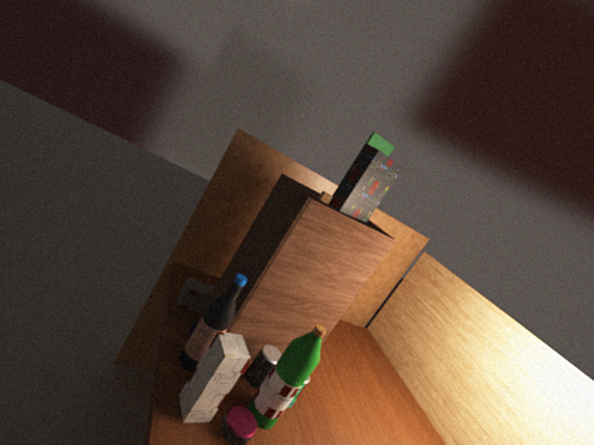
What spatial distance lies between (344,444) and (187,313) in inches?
24.93

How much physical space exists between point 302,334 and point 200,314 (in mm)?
353

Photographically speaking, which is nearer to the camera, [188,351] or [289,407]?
[188,351]

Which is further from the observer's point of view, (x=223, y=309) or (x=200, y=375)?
(x=223, y=309)

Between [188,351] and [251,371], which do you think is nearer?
[188,351]

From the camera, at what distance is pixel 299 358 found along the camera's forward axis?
791 millimetres

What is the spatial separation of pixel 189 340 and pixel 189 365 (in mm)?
66

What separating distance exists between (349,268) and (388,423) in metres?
0.609

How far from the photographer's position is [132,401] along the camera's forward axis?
1.387 meters

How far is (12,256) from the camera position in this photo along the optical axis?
1.723m

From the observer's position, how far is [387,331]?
1676mm

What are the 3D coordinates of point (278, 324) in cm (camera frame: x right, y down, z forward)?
(-5.7, 32.3, 101.3)

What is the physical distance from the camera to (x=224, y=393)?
0.751 m

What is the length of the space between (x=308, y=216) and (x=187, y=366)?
52.5cm

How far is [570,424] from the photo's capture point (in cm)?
96.9

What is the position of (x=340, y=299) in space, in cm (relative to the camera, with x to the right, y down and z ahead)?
(14.6, 26.2, 108.5)

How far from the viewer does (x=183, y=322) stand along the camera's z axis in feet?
3.395

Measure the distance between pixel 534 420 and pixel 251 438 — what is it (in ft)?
3.017

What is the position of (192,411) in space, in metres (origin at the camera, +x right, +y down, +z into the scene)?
(-0.239, 0.432, 0.734)

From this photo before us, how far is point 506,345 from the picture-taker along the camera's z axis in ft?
3.922

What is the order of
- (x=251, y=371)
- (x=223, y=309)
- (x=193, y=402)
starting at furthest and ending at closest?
(x=251, y=371) > (x=223, y=309) > (x=193, y=402)

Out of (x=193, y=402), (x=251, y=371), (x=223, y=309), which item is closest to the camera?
(x=193, y=402)

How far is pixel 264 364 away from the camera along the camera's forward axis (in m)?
0.929
